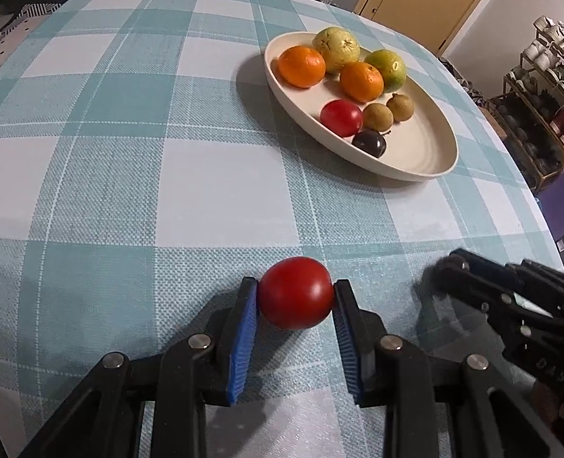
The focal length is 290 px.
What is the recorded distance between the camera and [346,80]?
231 mm

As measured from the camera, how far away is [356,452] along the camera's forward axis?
0.111 metres

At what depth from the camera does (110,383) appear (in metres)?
0.062

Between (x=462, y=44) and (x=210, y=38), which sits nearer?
(x=210, y=38)

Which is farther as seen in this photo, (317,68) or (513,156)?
(513,156)

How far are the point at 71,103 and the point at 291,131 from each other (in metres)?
0.169

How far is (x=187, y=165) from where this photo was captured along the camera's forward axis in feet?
0.533

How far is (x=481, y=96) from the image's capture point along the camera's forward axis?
1538mm

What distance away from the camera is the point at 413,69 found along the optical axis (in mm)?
381

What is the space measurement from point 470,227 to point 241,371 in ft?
0.772

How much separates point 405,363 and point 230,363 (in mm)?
50

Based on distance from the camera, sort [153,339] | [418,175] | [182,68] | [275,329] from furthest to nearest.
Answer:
[182,68], [418,175], [275,329], [153,339]

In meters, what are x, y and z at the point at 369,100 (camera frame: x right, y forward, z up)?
(0.080, 0.241, 0.118)

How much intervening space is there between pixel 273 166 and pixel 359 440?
169 millimetres

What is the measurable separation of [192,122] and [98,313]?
132mm

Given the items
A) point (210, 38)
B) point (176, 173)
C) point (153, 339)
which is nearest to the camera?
point (153, 339)

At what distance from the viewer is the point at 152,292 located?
12.3cm

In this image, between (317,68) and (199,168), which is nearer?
(199,168)

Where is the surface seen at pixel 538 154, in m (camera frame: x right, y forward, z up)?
(1.446, 1.123, 0.398)

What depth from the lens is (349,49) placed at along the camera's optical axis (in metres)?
0.228

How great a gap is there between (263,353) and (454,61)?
277.6cm

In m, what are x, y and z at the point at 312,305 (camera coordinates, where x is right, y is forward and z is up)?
(0.012, 0.113, -0.031)

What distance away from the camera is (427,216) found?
210 millimetres
